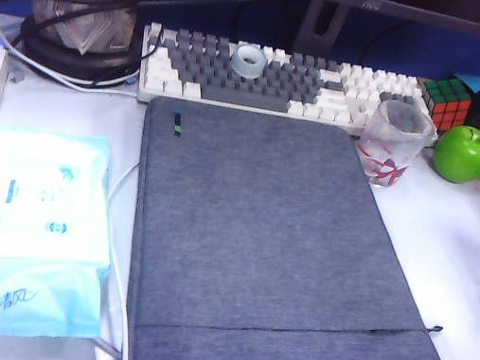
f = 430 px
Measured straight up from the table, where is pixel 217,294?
0.9 inches.
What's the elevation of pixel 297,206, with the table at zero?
0.9 inches.
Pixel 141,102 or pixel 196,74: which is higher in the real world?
Pixel 196,74.
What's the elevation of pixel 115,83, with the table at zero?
0.0 inches.
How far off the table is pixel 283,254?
0.9 inches.
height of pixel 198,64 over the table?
1.6 inches.
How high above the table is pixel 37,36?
1.2 inches.
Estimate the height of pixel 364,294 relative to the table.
0.9 inches.
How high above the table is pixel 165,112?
0.9 inches.
